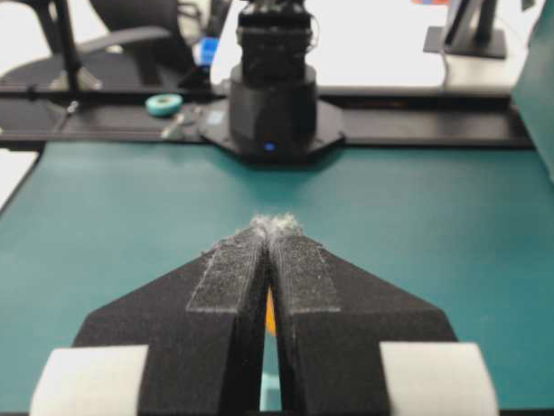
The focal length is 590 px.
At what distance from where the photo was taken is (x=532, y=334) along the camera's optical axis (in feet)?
1.693

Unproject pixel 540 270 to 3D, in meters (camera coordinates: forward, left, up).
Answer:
(0.592, -0.266, -0.063)

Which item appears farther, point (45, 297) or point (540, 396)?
point (45, 297)

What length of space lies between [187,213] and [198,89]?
30.0cm

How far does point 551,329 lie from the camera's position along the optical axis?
521 mm

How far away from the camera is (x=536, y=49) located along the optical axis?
773mm

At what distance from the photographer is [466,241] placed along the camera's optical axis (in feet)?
2.069

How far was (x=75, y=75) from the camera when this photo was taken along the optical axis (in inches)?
34.76

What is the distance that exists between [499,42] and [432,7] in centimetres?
32.0

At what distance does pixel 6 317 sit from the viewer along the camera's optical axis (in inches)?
20.03

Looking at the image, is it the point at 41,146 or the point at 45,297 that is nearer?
the point at 45,297

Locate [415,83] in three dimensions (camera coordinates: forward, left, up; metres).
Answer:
(0.983, -0.230, 0.207)

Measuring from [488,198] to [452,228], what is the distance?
9.0cm

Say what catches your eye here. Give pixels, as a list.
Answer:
- block [270, 313]

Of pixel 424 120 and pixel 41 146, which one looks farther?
pixel 424 120

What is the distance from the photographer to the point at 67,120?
2.757ft

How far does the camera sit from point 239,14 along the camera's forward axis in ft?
2.126

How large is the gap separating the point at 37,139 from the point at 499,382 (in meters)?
0.634
